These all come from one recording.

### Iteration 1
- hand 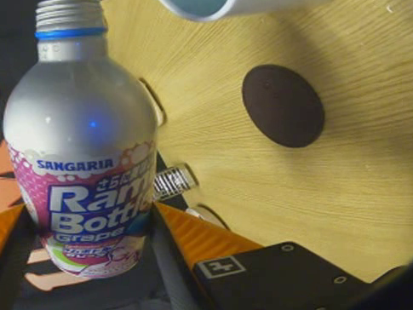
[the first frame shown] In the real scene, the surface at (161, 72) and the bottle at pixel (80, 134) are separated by 26.2 cm, point to point.

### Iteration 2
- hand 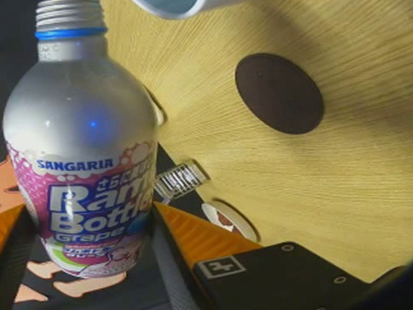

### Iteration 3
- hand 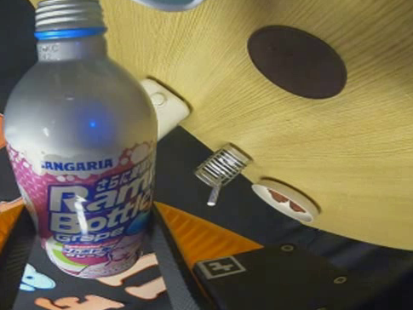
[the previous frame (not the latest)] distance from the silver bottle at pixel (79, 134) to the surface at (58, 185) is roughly 2.4 cm
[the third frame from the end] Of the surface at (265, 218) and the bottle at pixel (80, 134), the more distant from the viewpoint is the surface at (265, 218).
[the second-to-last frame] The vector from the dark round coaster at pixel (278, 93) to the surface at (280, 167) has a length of 8.5 cm.
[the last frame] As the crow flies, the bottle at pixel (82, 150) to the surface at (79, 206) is 2.7 cm.
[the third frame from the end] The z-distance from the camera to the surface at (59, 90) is 7.4 cm.
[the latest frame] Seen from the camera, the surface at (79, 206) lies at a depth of 9.3 cm.
